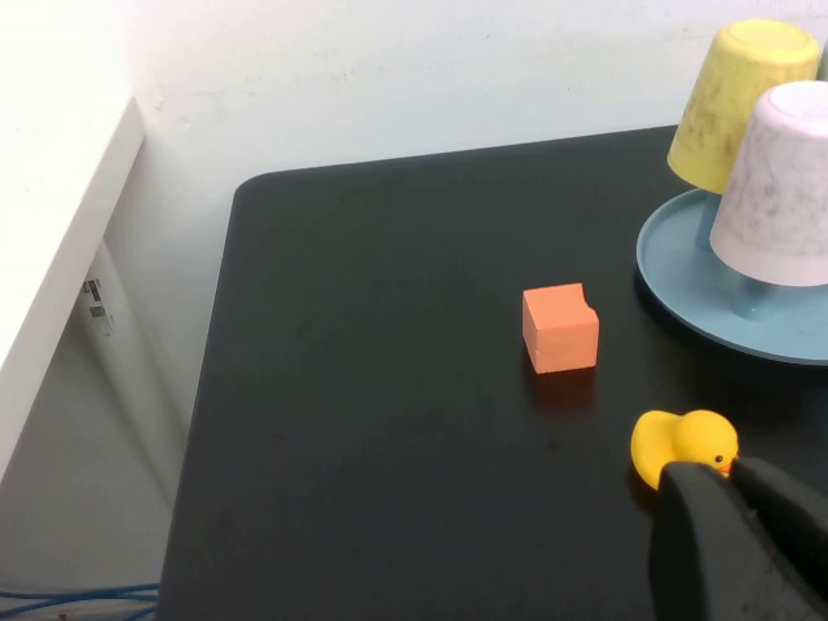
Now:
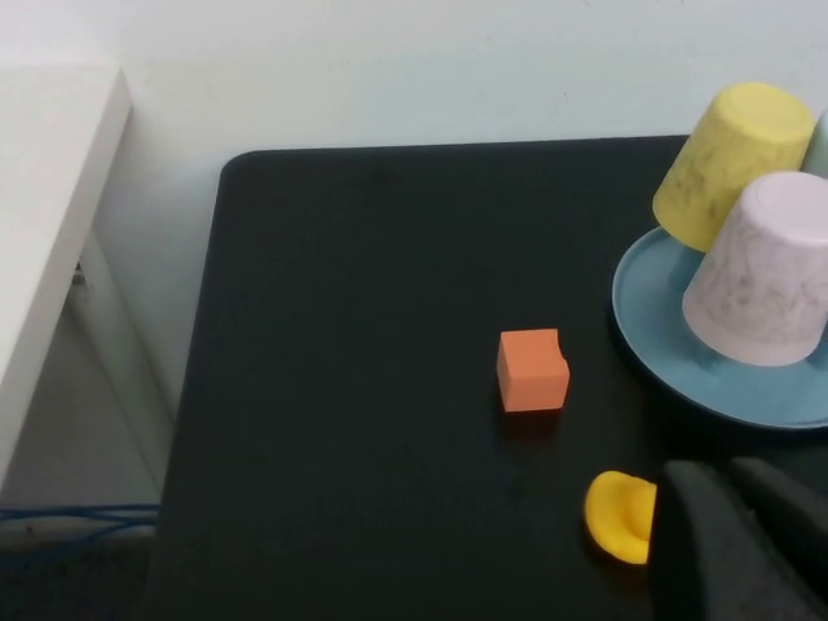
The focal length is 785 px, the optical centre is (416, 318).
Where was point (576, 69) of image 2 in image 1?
[576, 61]
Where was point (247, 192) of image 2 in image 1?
[260, 205]
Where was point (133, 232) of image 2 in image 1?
[152, 270]
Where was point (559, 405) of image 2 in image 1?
[592, 363]
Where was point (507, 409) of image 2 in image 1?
[538, 371]
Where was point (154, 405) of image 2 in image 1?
[181, 458]
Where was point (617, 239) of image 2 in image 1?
[636, 214]
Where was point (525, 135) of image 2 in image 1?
[533, 135]
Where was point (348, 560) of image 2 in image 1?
[380, 520]
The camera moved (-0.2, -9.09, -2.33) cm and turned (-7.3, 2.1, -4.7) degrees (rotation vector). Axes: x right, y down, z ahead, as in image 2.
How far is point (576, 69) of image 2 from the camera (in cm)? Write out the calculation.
Match in image 1: (576, 61)
Lens distortion: small
Corrected for the turn = (576, 61) rotated by (7.3, -2.1, 4.7) degrees = (579, -39)
Disparity in y = -39 - 69 = -108 px
Pixels from centre = -39 - 318 = -357 px
Depth = (focal length · move down - pixels from centre · move ahead) / disparity = (785 · (-9.09) - (-357) · (-2.33)) / (-108) = (-7135.65 - 831.81) / (-108) = -7967.46 / (-108) = 73.8 cm
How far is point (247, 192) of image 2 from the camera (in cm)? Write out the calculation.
Match in image 1: (260, 205)
Lens distortion: small
Corrected for the turn = (260, 205) rotated by (7.3, -2.1, 4.7) degrees = (239, 85)
Disparity in y = 85 - 192 = -107 px
Pixels from centre = 85 - 318 = -233 px
Depth = (focal length · move down - pixels from centre · move ahead) / disparity = (785 · (-9.09) - (-233) · (-2.33)) / (-107) = (-7135.65 - 542.89) / (-107) = -7678.54 / (-107) = 71.8 cm
